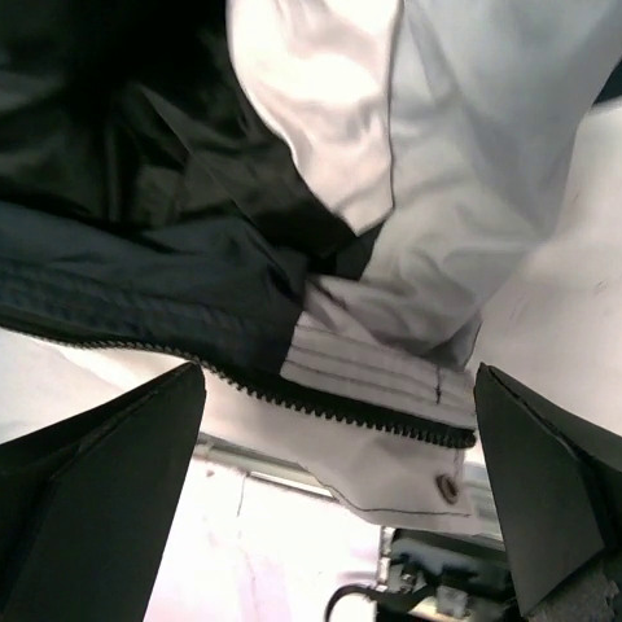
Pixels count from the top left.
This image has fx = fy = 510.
How far ahead of the fingertips is the zipper at (334, 403), measured along the gripper's pointing direction in inches? Leave out the unit.
0.3

